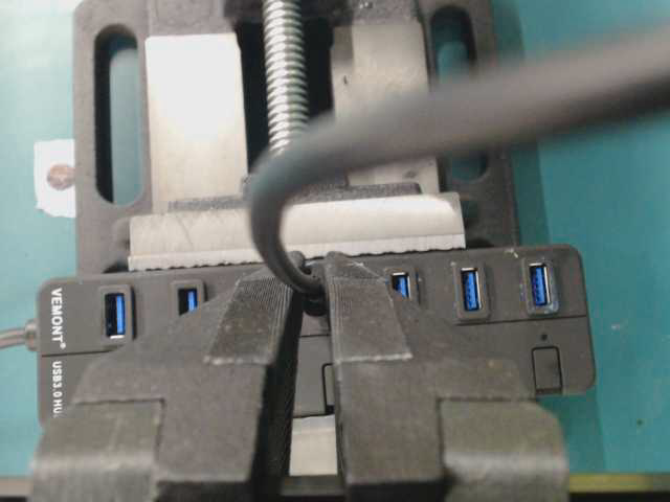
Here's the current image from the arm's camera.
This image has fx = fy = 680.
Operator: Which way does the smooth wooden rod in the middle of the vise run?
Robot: It's a threaded metal screw, running up and down the image.
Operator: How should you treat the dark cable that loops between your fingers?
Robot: Gently, without kinking or yanking it.
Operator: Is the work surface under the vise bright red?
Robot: No, the surface is teal green.
Operator: From this vantage point, how far off is the hub at (492, 334) in millimeters? Leave out the unit.
Robot: 201
Operator: The spot at (420, 255) is how far from the hub at (492, 334) in millimeters? Leave out the unit.
Robot: 31
